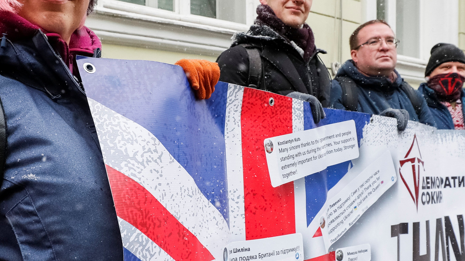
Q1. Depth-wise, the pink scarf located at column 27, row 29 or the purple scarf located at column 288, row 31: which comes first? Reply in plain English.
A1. It looks like the pink scarf is nearer.

